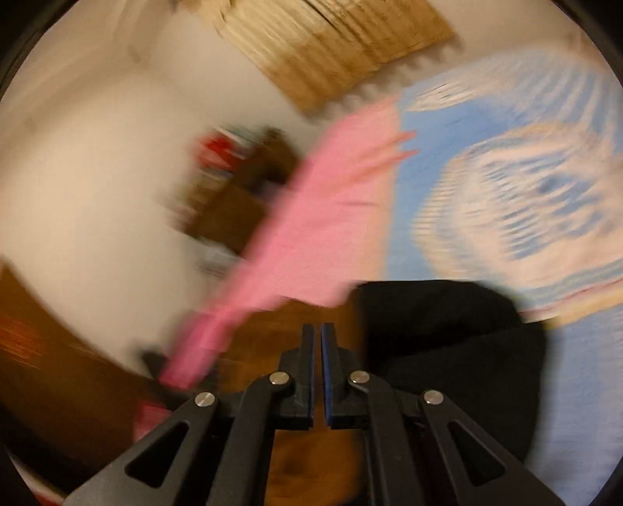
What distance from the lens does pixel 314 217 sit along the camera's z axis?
1.691 ft

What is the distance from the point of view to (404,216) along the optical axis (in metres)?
0.325

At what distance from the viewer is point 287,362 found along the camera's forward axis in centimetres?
9.7

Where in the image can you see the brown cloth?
(312, 459)

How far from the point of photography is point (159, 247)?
1.653 m

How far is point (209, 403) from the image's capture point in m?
0.065

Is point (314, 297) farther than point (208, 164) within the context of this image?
No

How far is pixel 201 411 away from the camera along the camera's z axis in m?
0.060

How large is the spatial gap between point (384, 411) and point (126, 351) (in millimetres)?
1996

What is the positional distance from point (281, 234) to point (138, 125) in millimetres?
2280

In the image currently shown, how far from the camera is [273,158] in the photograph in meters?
1.950

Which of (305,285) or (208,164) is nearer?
(305,285)

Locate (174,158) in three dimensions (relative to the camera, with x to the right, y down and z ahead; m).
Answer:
(-1.315, -1.043, 1.810)

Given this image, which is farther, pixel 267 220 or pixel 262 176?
pixel 262 176

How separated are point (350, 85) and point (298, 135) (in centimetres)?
75.7

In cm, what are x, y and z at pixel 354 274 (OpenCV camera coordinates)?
(5.7, 0.9, 32.4)

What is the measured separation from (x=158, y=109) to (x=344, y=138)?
2.262 meters

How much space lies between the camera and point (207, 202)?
145.4 centimetres
